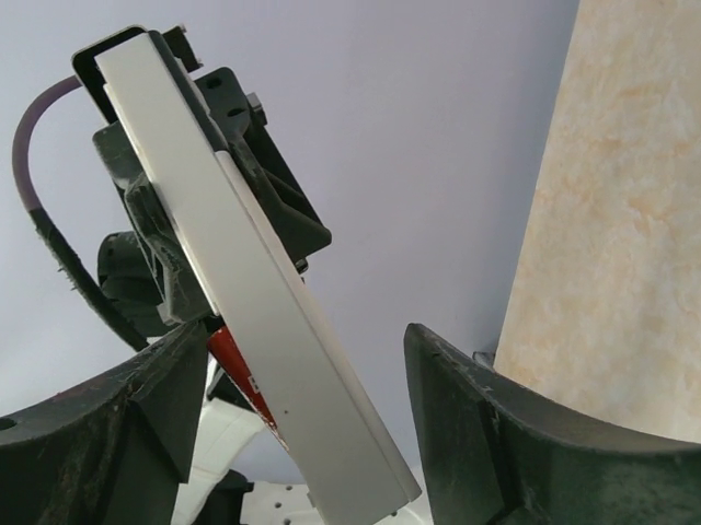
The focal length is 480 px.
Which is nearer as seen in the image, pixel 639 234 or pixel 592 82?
pixel 639 234

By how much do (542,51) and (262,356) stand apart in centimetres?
70.2

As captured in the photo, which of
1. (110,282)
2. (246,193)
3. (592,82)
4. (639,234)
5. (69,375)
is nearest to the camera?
(246,193)

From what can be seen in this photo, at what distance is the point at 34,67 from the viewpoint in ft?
1.970

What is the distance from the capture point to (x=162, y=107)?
0.433ft

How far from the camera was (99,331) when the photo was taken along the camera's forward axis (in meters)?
0.695

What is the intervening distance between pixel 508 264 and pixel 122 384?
2.342 feet

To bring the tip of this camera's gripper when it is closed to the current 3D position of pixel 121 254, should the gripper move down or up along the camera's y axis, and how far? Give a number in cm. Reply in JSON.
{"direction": "up", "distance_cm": 2.7}

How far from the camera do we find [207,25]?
2.017 feet

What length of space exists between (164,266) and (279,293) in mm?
56

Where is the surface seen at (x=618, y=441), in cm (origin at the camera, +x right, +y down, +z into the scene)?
(3.5, 2.3, 6.4)

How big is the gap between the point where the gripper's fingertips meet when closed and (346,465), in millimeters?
52

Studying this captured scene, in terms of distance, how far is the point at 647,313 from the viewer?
0.439 m

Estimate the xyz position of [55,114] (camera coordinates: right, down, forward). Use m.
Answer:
(-0.404, -0.203, 0.616)

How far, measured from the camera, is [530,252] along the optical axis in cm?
65.1

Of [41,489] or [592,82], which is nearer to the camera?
[41,489]

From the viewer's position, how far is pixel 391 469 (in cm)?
10.3

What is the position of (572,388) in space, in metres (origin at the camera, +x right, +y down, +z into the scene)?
(0.239, 0.137, 0.528)

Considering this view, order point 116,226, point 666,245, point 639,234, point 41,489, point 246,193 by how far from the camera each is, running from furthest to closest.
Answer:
point 116,226
point 639,234
point 666,245
point 246,193
point 41,489

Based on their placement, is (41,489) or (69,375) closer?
(41,489)

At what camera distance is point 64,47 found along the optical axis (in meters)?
0.599

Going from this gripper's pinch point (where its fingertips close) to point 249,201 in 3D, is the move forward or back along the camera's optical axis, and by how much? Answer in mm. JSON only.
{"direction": "back", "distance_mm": 23}

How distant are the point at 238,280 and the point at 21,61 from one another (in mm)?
689

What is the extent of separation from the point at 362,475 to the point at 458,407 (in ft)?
0.090

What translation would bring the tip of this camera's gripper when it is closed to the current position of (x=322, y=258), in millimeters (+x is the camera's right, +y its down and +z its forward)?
(-28, -27, 561)

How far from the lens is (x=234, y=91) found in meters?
0.207

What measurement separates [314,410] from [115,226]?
0.650m
